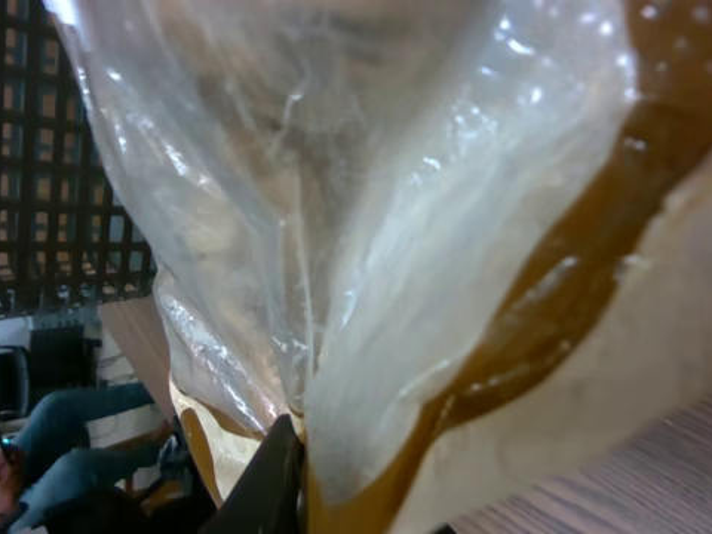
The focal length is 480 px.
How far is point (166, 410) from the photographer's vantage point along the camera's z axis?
1.992ft

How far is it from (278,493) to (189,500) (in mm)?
452

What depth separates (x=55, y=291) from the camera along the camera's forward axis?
1.441 ft

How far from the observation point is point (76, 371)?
3301 millimetres

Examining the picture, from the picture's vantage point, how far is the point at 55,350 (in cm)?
332.4

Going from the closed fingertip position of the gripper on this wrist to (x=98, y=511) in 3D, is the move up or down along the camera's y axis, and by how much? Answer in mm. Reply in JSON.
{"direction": "down", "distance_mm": 175}

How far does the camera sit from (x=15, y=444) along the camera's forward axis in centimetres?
169.3

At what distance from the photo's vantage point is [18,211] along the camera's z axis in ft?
1.300

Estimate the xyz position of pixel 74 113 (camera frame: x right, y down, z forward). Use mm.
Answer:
(-246, -134, 407)

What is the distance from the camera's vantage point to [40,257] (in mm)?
420

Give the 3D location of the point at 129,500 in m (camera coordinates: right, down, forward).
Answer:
(-0.202, 0.209, 0.419)

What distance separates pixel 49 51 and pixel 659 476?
1.637 feet

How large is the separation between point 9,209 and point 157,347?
292 millimetres

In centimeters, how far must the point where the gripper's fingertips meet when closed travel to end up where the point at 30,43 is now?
43.2

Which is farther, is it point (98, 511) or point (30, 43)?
point (98, 511)

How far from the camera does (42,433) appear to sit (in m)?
1.705

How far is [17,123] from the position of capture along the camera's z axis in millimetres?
378

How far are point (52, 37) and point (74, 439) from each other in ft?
6.060

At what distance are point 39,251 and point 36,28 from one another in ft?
0.608

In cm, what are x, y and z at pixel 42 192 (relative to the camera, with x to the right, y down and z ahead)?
(-27.4, -6.5, 40.6)

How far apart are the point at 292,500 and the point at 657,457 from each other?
20.9 centimetres
